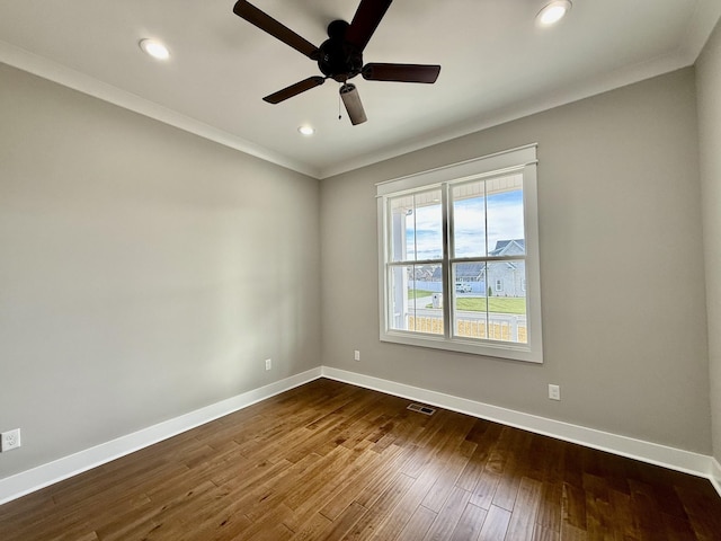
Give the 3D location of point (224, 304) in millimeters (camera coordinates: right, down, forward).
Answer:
(-1394, 353, 2977)

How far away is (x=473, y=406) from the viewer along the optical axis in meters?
2.83

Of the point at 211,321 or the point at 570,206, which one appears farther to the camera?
the point at 211,321

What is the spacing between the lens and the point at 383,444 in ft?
7.79

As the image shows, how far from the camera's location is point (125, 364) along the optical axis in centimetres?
230

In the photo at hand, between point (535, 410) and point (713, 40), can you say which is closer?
point (713, 40)

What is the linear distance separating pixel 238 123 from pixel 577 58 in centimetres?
282

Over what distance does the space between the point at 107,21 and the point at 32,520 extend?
290 cm

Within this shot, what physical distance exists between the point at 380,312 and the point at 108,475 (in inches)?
105

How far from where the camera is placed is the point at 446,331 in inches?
119

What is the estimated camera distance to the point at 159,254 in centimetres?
252

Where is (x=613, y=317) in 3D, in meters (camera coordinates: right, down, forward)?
(1.92, 0.36, 2.21)

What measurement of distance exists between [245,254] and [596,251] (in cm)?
325

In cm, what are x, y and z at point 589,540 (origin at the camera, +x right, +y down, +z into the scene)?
(116, 137, 147)

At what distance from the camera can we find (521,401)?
2578 mm

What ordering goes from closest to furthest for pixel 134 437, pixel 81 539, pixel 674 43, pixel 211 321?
1. pixel 81 539
2. pixel 674 43
3. pixel 134 437
4. pixel 211 321

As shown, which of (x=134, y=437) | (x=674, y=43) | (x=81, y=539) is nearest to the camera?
(x=81, y=539)

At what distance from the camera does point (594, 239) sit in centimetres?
228

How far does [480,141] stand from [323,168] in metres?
2.06

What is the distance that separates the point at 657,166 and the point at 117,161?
406 centimetres

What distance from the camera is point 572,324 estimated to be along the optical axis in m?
2.35

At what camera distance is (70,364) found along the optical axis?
205 centimetres
